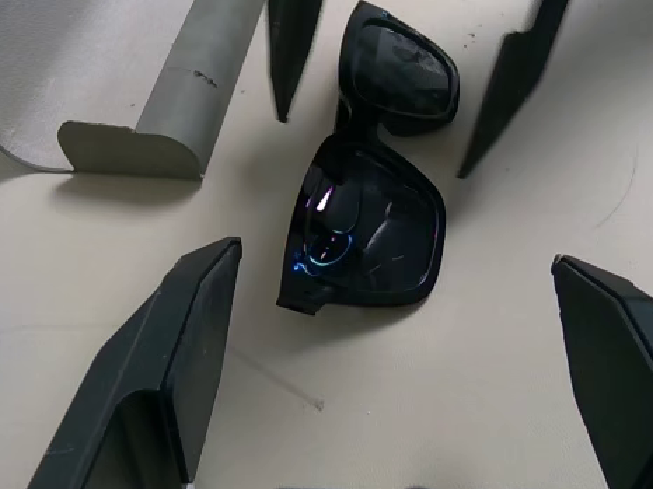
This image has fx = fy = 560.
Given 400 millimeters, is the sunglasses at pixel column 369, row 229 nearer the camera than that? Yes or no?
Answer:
yes
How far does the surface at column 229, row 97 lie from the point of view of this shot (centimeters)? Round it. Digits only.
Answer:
24
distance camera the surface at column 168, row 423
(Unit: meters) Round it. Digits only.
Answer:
0.08
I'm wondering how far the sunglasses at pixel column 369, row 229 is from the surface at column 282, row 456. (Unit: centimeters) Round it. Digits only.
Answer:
8
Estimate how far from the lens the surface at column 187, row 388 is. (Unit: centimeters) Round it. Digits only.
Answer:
9
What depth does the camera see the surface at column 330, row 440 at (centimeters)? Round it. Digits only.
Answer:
17
